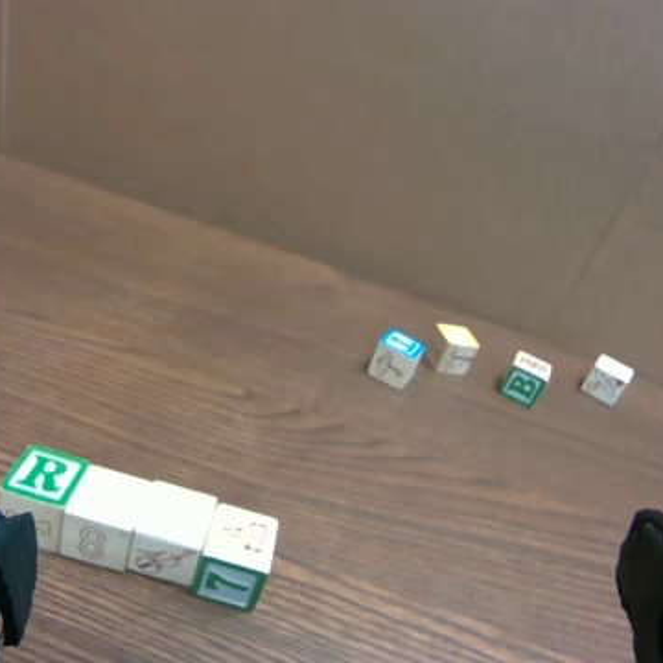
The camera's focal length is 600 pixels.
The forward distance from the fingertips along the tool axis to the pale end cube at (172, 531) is 4.8 in.
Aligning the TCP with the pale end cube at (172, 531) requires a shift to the left.
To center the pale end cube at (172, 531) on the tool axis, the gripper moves 2.2 in left and 4.6 in down.
